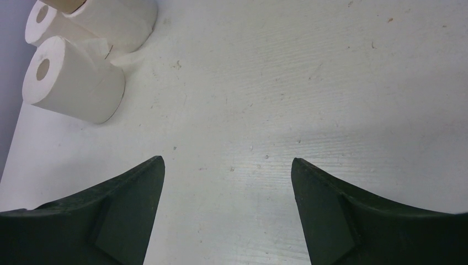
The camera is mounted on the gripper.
Prompt: Left of the end effector or right of it, where's the white roll at x=73, y=85?
[a] left [b] right
Response: [a]

Prompt: How far ahead of the fingertips, along the approach axis, is the white roll at x=73, y=85?
[a] 43.1 cm [b] 18.9 cm [c] 28.5 cm
Response: [b]

